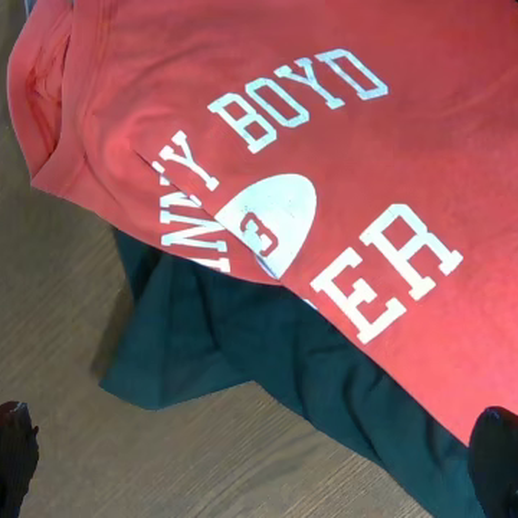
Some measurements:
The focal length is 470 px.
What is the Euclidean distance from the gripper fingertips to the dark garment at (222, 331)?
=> Roughly 212 mm
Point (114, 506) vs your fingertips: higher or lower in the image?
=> Lower
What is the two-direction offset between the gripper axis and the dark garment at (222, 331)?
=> 21 mm to the left / 100 mm down
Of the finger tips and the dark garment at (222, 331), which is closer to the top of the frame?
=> The dark garment at (222, 331)
